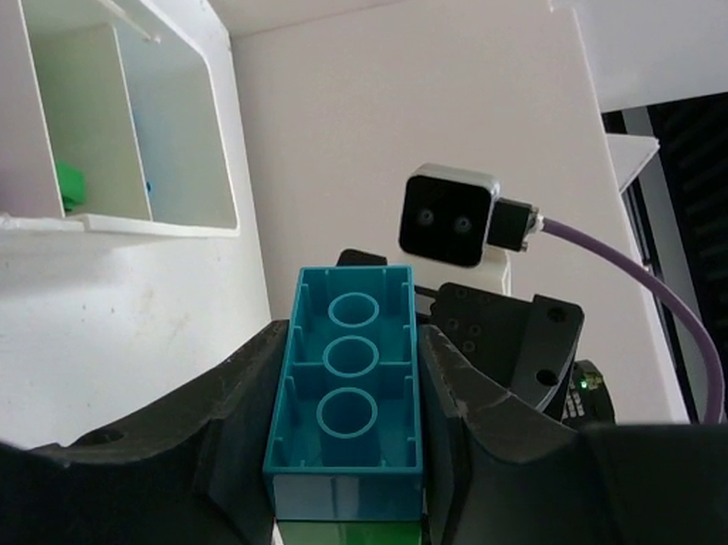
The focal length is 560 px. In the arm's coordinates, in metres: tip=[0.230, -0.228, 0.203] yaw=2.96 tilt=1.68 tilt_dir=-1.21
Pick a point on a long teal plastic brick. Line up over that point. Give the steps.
Long teal plastic brick: pixel (344, 446)
Where the gripper would land: (361, 333)
Error right in the picture ≈ 0.003 m
Error up in the picture ≈ -0.044 m
Picture right, in the arm's axes = (cos(yaw), sin(yaw)) = (cos(2.96), sin(2.96)) = (-0.984, 0.181)
Picture up, in the arm's axes = (-sin(yaw), cos(yaw)) = (-0.181, -0.984)
Move = error right × picture right + error up × picture up = 0.003 × (-0.984, 0.181) + (-0.044) × (-0.181, -0.984) = (0.005, 0.044) m
Target = tip + move = (0.230, -0.228) + (0.005, 0.044) = (0.235, -0.184) m
Length of the move = √(0.005² + 0.044²) = 0.044 m
Lined up to begin with (within 0.02 m)? 0.044 ≥ 0.02, so no
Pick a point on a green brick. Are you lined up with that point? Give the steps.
Green brick: pixel (305, 538)
Where the gripper would land: (361, 333)
Error right in the picture ≈ 0.022 m (measured in the arm's xy plane; from this camera angle, the point appears left of the landing spot)
Error up in the picture ≈ -0.045 m
Picture right, in the arm's axes = (cos(yaw), sin(yaw)) = (cos(2.96), sin(2.96)) = (-0.984, 0.181)
Picture up, in the arm's axes = (-sin(yaw), cos(yaw)) = (-0.181, -0.984)
Move = error right × picture right + error up × picture up = 0.022 × (-0.984, 0.181) + (-0.045) × (-0.181, -0.984) = (-0.014, 0.048) m
Target = tip + move = (0.230, -0.228) + (-0.014, 0.048) = (0.216, -0.180) m
Length of the move = √((-0.014)² + 0.048²) = 0.050 m
Lined up (within 0.02 m)? 0.050 ≥ 0.02, so no
